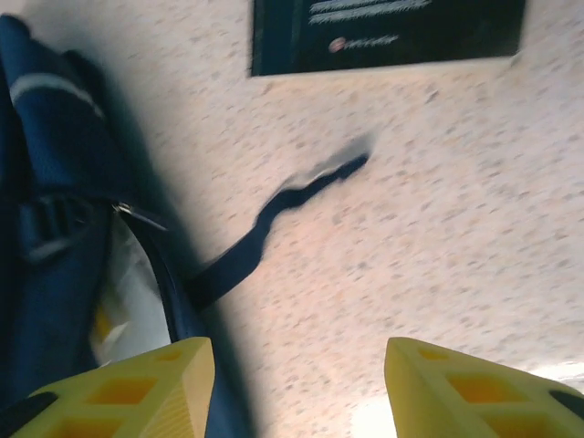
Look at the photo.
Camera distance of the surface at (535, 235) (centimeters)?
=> Around 17.1 centimeters
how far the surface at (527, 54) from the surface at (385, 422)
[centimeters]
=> Around 21.8 centimeters
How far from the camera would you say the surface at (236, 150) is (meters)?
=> Around 0.251 meters
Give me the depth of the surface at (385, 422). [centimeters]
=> Around 22.3 centimeters
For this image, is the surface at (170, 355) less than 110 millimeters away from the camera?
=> Yes
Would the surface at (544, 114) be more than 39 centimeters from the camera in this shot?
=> No
